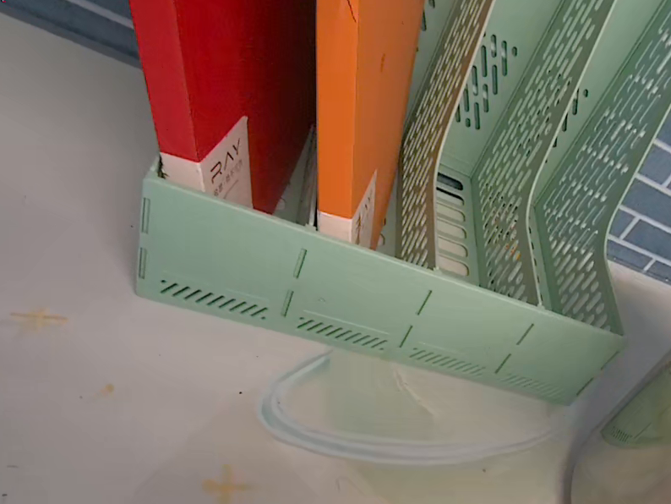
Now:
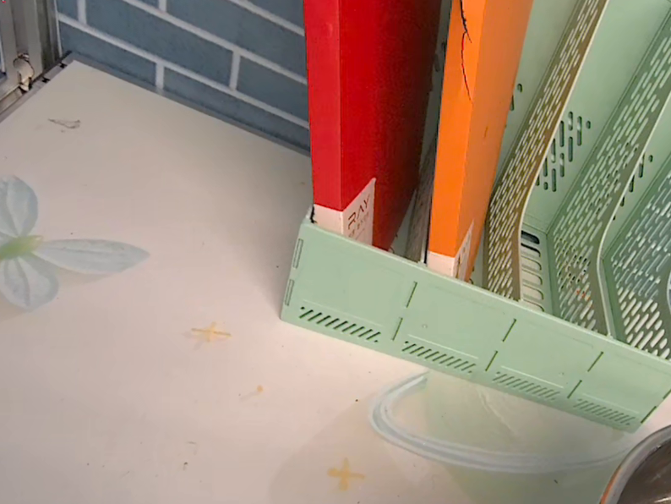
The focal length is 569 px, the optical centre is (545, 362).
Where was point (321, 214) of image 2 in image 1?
[173, 166]
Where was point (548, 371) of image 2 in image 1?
[472, 345]
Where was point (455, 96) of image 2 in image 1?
[333, 14]
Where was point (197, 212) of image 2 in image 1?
[13, 157]
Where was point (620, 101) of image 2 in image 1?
[550, 23]
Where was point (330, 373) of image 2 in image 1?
[204, 361]
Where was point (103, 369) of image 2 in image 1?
out of view
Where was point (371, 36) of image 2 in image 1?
out of view
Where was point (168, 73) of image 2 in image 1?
out of view
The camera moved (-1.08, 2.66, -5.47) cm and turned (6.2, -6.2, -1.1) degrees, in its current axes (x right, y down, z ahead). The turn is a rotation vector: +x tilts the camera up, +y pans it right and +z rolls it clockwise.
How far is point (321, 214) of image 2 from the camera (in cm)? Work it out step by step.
In image 1: (173, 166)
Lens distortion: small, but non-square pixels can throw off triangulation
Depth: about 38.8 cm
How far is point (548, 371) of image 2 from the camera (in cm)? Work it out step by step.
In image 1: (472, 345)
Lens distortion: small
With the camera's turn undone = (472, 345) rotated by (-6.2, 6.2, 1.1) degrees = (534, 406)
Disparity in y = 406 - 371 = 35 px
Pixels from centre = 406 - 362 = 44 px
Depth = (focal length * move down - pixels from centre * move ahead) / disparity = (569 * 2.66 - 44 * (-5.47)) / 35 = (1513.54 - (-240.68)) / 35 = 1754.22 / 35 = 50.1 cm
